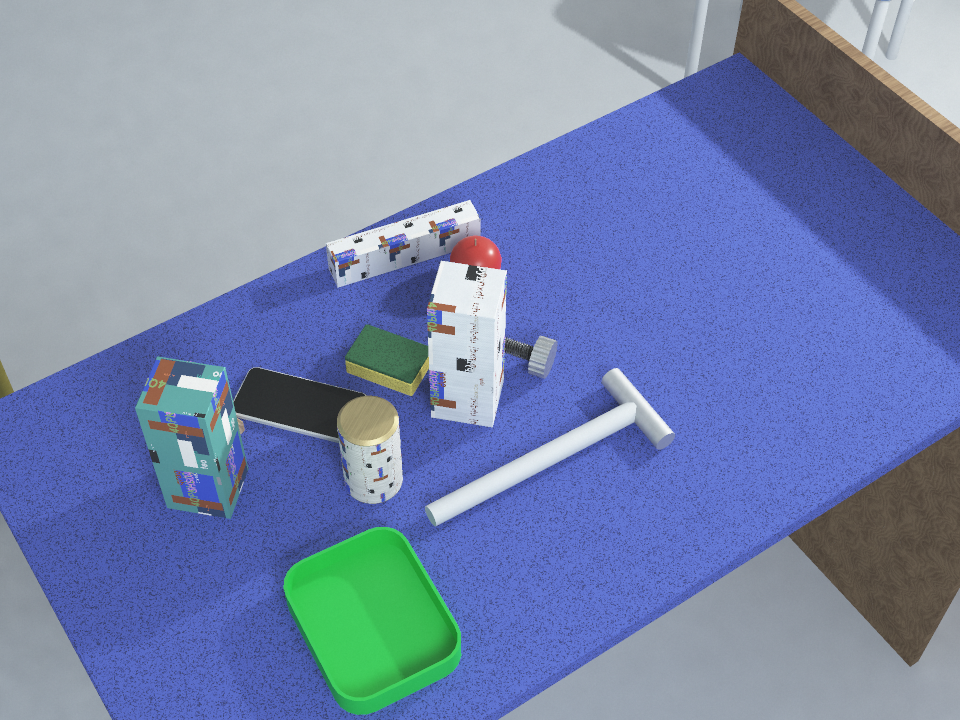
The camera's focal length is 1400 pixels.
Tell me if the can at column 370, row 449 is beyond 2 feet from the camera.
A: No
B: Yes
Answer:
B
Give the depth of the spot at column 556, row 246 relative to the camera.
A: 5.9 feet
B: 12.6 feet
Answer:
A
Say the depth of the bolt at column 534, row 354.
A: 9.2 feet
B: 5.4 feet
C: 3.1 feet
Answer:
B
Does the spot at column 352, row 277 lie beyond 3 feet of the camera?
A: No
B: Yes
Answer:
B
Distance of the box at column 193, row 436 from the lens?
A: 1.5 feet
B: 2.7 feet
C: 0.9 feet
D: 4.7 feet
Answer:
D
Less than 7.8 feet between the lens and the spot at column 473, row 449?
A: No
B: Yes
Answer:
B
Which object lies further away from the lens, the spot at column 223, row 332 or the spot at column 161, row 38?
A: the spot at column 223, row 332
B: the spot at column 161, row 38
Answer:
B
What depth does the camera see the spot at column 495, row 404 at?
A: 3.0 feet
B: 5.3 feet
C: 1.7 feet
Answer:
B
